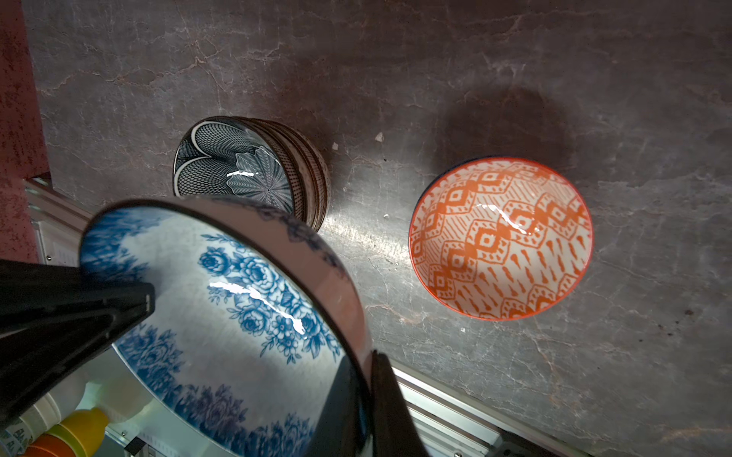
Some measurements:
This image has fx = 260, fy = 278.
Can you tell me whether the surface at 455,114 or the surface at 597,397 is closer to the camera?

the surface at 455,114

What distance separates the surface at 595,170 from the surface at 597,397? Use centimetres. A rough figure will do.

22 cm

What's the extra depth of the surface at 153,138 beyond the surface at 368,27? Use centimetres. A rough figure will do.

10 cm

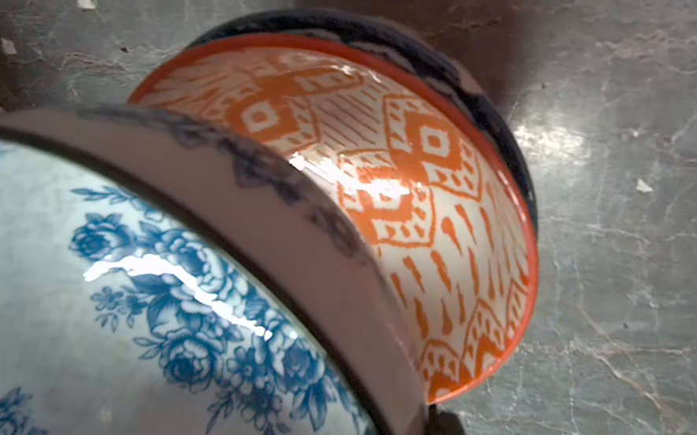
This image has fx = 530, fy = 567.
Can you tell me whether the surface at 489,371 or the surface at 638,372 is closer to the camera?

the surface at 489,371

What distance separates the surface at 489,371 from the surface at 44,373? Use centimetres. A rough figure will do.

11 cm

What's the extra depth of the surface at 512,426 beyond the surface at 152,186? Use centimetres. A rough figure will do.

20 cm

